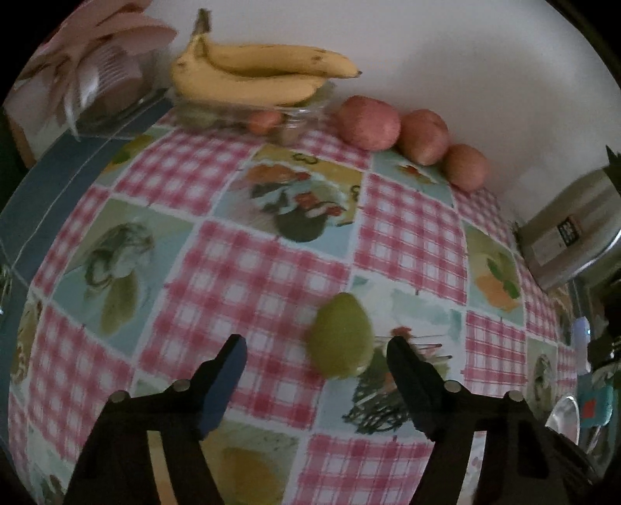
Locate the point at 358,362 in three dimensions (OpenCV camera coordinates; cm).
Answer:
(2.4, 5.0, 12.5)

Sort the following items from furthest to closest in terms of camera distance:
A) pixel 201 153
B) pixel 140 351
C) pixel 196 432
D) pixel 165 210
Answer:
pixel 201 153 > pixel 165 210 > pixel 140 351 > pixel 196 432

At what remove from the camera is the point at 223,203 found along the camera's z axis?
184 millimetres

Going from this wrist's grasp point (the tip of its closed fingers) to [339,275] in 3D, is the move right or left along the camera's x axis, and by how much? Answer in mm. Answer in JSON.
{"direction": "right", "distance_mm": 19}

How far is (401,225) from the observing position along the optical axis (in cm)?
21.6

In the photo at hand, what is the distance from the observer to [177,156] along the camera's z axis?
0.198 metres

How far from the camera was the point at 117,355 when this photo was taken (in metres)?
0.117

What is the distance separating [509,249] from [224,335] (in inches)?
14.44

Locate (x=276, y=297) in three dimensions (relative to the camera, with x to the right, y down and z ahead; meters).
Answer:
(-0.026, 0.017, 0.163)

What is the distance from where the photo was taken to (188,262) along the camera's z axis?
158mm

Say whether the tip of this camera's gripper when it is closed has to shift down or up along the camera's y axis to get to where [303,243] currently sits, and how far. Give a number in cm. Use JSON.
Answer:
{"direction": "up", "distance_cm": 5.8}

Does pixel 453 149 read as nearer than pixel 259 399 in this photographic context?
No

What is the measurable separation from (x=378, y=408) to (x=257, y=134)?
0.286 m

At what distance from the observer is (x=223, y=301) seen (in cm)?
15.4

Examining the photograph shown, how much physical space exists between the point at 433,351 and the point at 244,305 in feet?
0.496

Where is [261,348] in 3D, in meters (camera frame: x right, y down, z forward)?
(-0.034, 0.049, 0.147)

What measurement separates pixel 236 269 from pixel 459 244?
0.744ft

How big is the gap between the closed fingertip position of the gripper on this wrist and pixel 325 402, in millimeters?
51

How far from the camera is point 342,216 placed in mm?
205

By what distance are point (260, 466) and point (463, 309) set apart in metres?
0.213

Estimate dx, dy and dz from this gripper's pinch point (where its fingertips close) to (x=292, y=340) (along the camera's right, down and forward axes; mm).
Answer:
(-15, 10, 23)

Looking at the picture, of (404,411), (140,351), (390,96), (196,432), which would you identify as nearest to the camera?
(196,432)

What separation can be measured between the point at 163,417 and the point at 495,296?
0.297m

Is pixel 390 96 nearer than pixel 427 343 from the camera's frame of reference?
No

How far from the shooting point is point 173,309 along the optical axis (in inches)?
5.61

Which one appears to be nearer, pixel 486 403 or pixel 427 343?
pixel 486 403

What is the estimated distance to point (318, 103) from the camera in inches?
7.91
